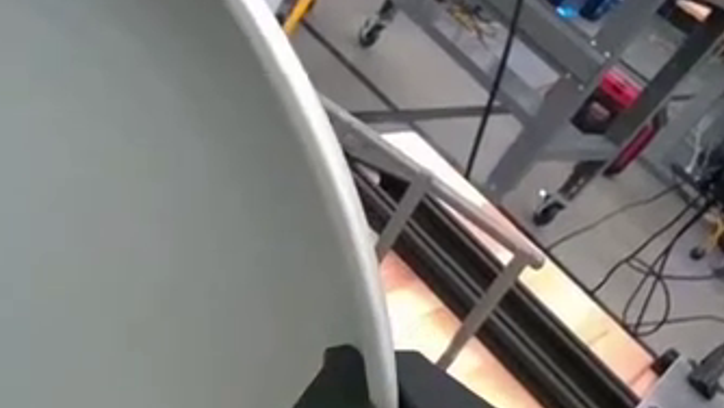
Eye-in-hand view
The point at [100, 378] sits five inches from the camera.
In camera coordinates, the point at [137, 393] has a depth of five inches.
distance from the point at [571, 194] to the point at [100, 378] is roughly one hundred six inches
The point at [571, 194] has a depth from the camera of one hundred six inches.
The point at [44, 64] and the point at [369, 53] sit about one hundred twenty-four inches from each other.
